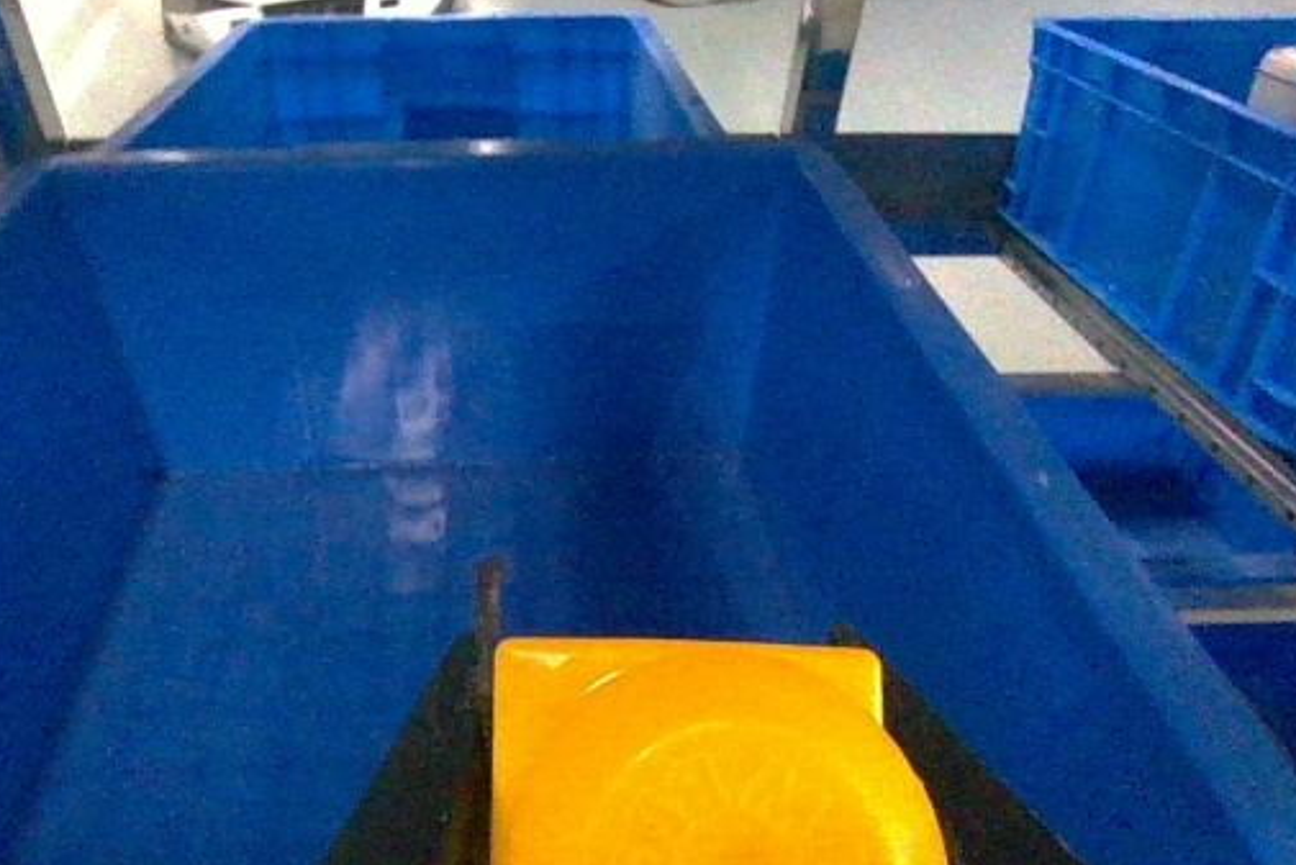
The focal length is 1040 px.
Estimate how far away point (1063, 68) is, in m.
0.815
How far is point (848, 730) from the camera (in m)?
0.066
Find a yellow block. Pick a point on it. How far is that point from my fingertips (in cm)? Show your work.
Where the fingertips would meet: at (645, 674), depth ≈ 10.0 cm
Yellow block: at (701, 840), depth ≈ 6.4 cm
Forward = object depth − fingertip depth = 6.4 − 10.0 = -3.6 cm
Right of the fingertips ≈ 0.0 cm
Down from the fingertips ≈ 0.2 cm
Total distance = √(forward² + right² + down²) = √((-3.6)² + 0.0² + 0.2²) = 3.6 cm
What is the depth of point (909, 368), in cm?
32.9
